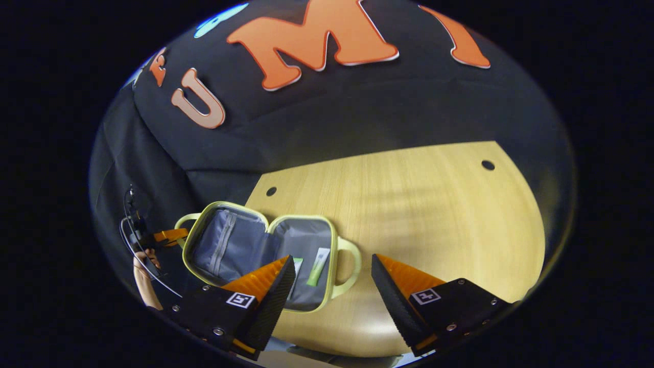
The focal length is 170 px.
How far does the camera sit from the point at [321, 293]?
30.4 cm
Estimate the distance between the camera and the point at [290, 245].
42.7 cm
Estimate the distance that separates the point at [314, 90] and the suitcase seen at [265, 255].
50.7 cm
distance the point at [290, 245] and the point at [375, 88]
53.1 cm
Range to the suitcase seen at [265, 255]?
37.7 cm
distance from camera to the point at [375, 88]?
33.5 cm
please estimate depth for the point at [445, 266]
25.4 cm
